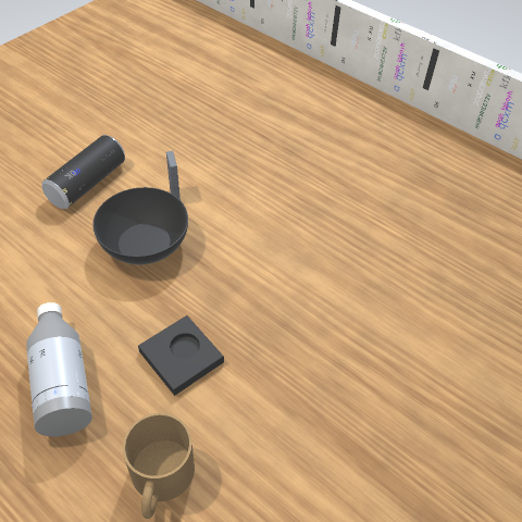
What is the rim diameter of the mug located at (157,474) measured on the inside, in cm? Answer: 6.7
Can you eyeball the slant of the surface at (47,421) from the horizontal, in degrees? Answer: 89
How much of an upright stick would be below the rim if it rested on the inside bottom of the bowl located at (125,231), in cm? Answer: 4.7
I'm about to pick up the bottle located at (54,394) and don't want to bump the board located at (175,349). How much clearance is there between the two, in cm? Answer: 6.8
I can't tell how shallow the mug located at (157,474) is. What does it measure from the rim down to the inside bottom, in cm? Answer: 6.5
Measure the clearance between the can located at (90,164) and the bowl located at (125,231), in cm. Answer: 6.5
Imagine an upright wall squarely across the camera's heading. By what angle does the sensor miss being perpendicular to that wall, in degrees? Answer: 40
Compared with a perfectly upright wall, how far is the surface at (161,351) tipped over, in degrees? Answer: 90
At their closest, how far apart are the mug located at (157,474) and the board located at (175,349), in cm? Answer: 5.6
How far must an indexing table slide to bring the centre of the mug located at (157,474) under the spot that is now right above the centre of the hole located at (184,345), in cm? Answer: 15.4
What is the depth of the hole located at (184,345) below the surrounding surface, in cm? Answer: 0.8
